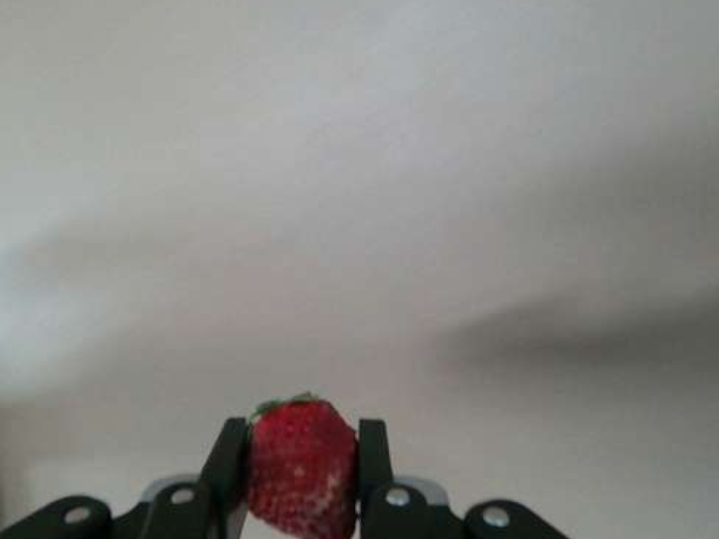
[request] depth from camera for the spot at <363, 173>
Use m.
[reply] 0.256 meters.
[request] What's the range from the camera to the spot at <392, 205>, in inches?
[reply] I'd say 10.0 inches.
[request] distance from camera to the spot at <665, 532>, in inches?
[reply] Looks like 9.8 inches.
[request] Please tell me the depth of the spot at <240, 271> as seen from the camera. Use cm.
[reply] That's 29.2 centimeters.
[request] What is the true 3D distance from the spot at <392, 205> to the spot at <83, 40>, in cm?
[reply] The distance is about 18.8 centimeters.
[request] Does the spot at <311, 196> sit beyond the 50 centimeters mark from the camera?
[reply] No
